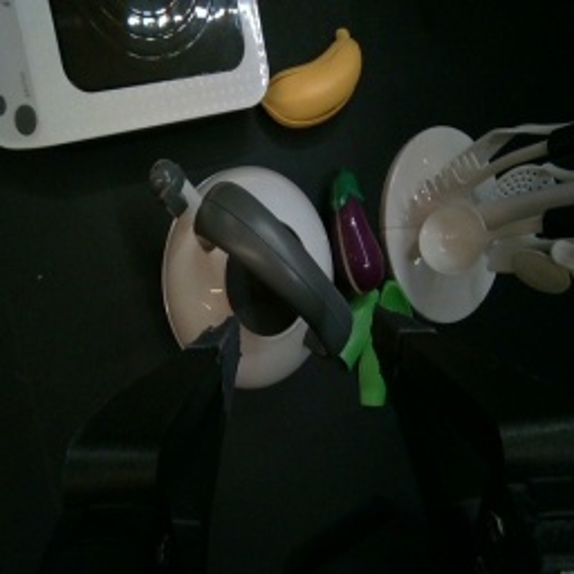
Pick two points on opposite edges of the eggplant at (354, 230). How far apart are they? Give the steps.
Physical size: about 3.1 cm
Opposite edges: (333, 238), (369, 226)
Size in the image = sqrt((369 - 333)^2 + (238 - 226)^2) = 38 px
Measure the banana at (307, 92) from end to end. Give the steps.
Physical size: about 8.9 cm
Opposite edges: (274, 117), (359, 55)
Size in the image = sqrt((359 - 274)^2 + (117 - 55)^2) = 105 px
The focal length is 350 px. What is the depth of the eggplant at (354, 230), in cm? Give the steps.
Depth = focal length * physical size / size in the image = 350 * 3.1 / 38 = 28.6 cm
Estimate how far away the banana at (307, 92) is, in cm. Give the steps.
Depth = focal length * physical size / size in the image = 350 * 8.9 / 105 = 29.7 cm
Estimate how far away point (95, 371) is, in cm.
26.4
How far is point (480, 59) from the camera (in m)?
0.382
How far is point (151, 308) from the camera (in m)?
0.277
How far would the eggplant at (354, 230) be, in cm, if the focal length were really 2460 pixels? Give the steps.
Depth = focal length * physical size / size in the image = 2460 * 3.1 / 38 = 200.7 cm
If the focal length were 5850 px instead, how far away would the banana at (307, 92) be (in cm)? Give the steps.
Depth = focal length * physical size / size in the image = 5850 * 8.9 / 105 = 495.9 cm
